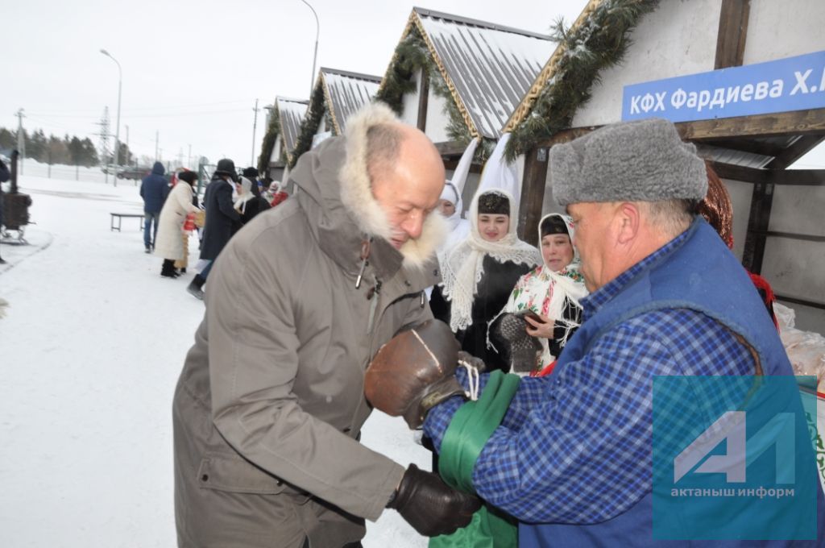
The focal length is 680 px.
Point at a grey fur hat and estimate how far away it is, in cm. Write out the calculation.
Position in the image: (627, 166)
Edges: (551, 168), (702, 163)
Size in the image = sqrt((702 - 551)^2 + (168 - 163)^2) = 151 px
Actual size ≈ 27.4 cm
Depth = focal length * actual size / size in the image = 680 * 27.4 / 151 = 123.4 cm
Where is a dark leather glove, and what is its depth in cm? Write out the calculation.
Position in the image: (414, 372)
Edges: (381, 410), (450, 331)
Size in the image = sqrt((450 - 381)^2 + (410 - 331)^2) = 105 px
Actual size ≈ 22.3 cm
Depth = focal length * actual size / size in the image = 680 * 22.3 / 105 = 144.4 cm
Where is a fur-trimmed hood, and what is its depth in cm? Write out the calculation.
Position in the image: (355, 201)
Edges: (321, 143), (399, 267)
Size in the image = sqrt((399 - 321)^2 + (267 - 143)^2) = 146 px
Actual size ≈ 29.9 cm
Depth = focal length * actual size / size in the image = 680 * 29.9 / 146 = 139.3 cm
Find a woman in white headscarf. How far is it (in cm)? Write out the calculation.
Position in the image: (482, 273)
Edges: (462, 349), (503, 191)
Size in the image = sqrt((503 - 462)^2 + (349 - 191)^2) = 163 px
Actual size ≈ 71.6 cm
Depth = focal length * actual size / size in the image = 680 * 71.6 / 163 = 298.7 cm
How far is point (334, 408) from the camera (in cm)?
147.4
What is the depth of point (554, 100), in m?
3.697
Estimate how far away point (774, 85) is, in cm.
271.0
